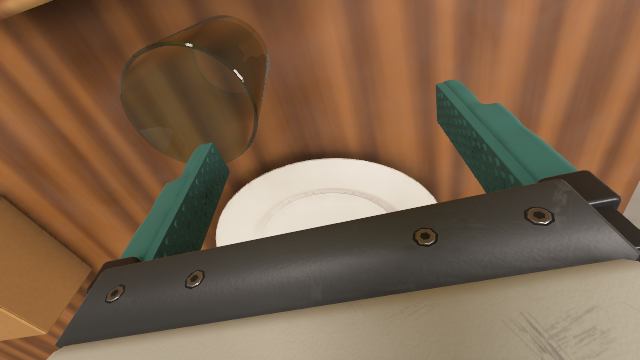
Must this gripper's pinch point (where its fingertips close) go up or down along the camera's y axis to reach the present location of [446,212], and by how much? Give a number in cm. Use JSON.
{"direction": "down", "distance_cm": 3.1}

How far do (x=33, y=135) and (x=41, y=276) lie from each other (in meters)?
0.177

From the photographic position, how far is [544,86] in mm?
263

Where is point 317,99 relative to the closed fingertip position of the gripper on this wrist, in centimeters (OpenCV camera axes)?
(-0.4, -4.8, 11.8)

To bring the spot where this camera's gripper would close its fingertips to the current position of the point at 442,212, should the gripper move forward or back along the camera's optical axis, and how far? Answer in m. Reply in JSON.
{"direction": "back", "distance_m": 0.089}

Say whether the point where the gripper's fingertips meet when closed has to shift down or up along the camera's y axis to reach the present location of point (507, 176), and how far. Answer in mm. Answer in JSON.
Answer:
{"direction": "down", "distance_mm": 23}

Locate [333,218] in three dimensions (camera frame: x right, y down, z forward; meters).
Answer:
(0.016, 0.046, 0.355)

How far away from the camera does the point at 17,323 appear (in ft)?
1.080

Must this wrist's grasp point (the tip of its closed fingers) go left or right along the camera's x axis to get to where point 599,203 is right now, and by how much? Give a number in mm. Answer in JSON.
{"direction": "right", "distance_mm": 62}

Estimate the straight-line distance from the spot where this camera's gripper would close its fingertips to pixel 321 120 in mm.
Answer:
134

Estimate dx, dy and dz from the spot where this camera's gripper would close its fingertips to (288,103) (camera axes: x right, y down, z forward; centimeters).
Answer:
(-3.0, -4.5, 12.0)

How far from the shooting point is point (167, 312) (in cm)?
6.2

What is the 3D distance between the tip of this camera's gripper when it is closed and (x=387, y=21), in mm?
136

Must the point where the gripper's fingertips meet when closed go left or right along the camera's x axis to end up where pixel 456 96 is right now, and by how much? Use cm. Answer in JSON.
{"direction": "right", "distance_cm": 5.4}

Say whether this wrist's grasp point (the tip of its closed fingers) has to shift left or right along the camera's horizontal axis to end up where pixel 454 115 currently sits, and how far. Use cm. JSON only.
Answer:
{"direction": "right", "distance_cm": 5.1}

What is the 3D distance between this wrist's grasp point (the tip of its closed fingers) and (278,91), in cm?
13.0

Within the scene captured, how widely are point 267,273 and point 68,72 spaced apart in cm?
29.6

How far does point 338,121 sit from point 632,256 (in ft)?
0.811

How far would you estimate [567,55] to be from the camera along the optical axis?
24.7 cm

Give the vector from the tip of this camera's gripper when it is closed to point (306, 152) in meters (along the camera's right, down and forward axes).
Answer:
(-0.015, -0.004, 0.153)
